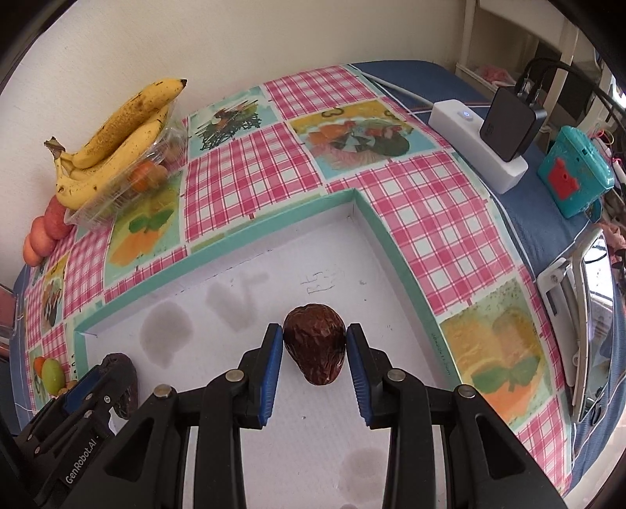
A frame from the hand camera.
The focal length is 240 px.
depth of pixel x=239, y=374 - 2.9 in
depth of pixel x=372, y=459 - 4.5 in
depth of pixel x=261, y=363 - 3.2 in
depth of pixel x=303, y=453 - 4.7 in
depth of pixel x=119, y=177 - 6.5 in
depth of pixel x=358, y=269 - 6.2 in
